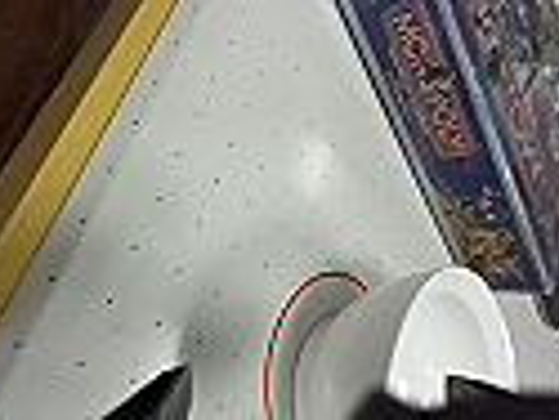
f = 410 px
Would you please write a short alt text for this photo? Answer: A robot gripper's view of a white cup and a Monopoly box on a white, dotted surface with a yellow edge.
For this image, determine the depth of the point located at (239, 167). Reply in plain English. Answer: The camera is separated from the point located at (239, 167) by 8.7 in.
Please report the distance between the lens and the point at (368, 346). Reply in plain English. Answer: The distance between the camera and the point at (368, 346) comes out to 7.2 in.
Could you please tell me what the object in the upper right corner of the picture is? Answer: It is a Monopoly board game box.
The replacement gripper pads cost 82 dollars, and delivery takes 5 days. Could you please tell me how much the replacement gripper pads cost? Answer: The replacement gripper pads cost 82 dollars.
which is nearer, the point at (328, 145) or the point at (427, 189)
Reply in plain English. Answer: In this photo, of the point at (328, 145) and the point at (427, 189), the one closer to the camera is the point at (328, 145).
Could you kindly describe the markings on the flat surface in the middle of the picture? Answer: The surface is covered with small dark dots spaced in a regular grid.
